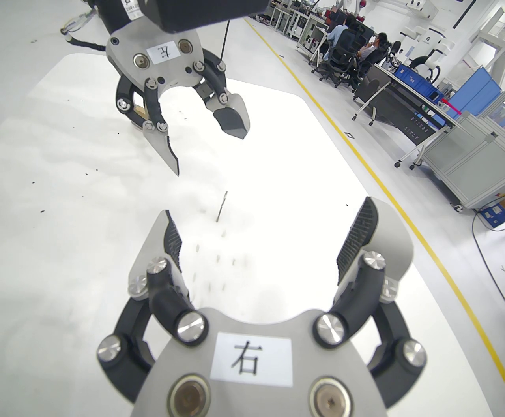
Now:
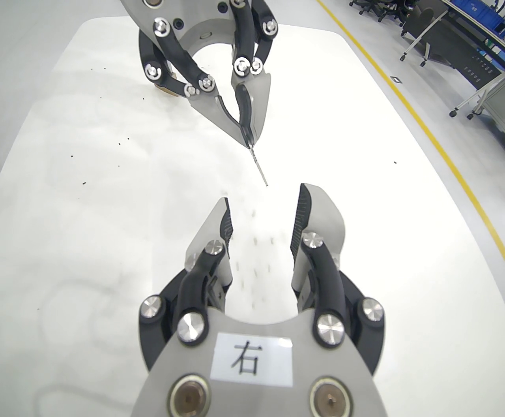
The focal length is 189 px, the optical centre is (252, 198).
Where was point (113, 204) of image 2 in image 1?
[68, 234]
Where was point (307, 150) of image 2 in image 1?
[268, 192]
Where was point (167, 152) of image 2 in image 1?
[133, 186]
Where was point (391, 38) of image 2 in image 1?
[345, 102]
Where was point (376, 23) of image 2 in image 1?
[333, 88]
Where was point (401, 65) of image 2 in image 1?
[353, 123]
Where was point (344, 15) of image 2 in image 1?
[307, 81]
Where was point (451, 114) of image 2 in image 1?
[396, 165]
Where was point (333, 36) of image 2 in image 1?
[293, 99]
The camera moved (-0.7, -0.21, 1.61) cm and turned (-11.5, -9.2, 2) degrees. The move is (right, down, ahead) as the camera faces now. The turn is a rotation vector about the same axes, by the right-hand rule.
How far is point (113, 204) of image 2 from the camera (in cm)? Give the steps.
Same point in image 1: (68, 234)
Lens distortion: too large to triangulate
Depth by eye ≈ 19.3 cm
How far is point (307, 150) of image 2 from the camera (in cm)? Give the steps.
Same point in image 1: (268, 192)
Lens distortion: small
Corrected for the turn = (268, 192) rotated by (11.5, 9.2, -2) degrees = (299, 151)
Disparity in x = 299 − 307 = -8 px, too small to triangulate
Depth by eye ≈ 26.0 cm
